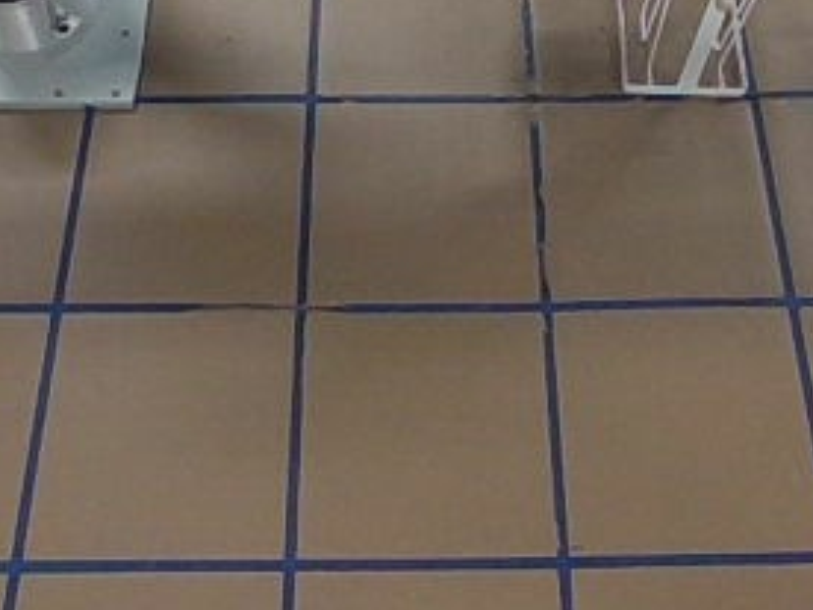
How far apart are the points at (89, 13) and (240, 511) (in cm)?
56.7
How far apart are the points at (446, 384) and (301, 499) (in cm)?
16.8
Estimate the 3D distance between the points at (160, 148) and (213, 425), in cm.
30.7
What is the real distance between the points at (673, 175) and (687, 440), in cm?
27.4
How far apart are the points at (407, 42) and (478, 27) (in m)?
0.082
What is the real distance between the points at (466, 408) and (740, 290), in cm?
29.4
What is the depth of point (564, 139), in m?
1.153
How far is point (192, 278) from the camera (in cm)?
108.2
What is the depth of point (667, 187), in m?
1.122
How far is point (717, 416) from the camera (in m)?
1.003
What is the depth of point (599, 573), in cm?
93.7
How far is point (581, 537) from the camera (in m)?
0.951
